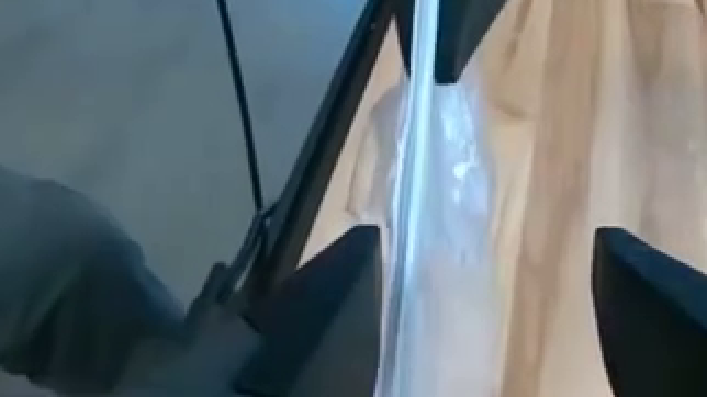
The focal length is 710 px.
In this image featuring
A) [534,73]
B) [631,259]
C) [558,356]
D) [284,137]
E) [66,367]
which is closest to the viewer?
[631,259]

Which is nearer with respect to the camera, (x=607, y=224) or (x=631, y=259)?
(x=631, y=259)

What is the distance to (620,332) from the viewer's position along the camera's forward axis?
3.63 inches

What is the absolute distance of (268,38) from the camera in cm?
158.2

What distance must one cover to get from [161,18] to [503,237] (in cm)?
149.7

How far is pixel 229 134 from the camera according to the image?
1.404 m

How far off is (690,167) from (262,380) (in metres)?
0.329

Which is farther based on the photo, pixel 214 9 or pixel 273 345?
pixel 214 9

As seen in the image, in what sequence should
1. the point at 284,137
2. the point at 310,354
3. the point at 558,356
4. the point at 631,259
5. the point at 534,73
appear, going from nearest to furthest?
the point at 310,354
the point at 631,259
the point at 558,356
the point at 534,73
the point at 284,137

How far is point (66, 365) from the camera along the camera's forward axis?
25.15 inches

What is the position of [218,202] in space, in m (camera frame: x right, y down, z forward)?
(-0.236, 0.005, 1.299)

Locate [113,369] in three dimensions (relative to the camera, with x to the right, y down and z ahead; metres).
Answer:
(-0.208, 0.148, 0.660)

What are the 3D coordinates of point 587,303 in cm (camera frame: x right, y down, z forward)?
(10.0, 4.5, 30.0)

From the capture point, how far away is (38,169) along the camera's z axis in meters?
1.396

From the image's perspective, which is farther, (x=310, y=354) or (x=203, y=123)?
(x=203, y=123)

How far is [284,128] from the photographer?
4.587 ft

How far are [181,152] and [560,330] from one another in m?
1.176

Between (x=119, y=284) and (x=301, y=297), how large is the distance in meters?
0.585

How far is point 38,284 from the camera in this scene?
0.584m

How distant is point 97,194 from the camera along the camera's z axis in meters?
1.344

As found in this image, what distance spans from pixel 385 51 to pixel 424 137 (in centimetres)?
30.7

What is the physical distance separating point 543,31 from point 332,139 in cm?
14.9

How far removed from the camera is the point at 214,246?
1240mm
